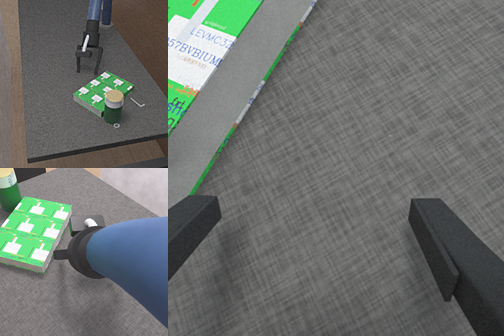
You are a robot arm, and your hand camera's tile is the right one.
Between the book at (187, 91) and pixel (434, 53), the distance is 12.1 centimetres.
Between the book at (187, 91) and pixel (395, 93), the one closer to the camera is the book at (187, 91).
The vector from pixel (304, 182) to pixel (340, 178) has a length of 1.7 centimetres.
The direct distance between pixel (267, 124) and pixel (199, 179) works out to 4.4 centimetres.
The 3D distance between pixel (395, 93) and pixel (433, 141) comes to 3.2 centimetres.
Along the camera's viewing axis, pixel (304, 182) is 10.8 centimetres out.
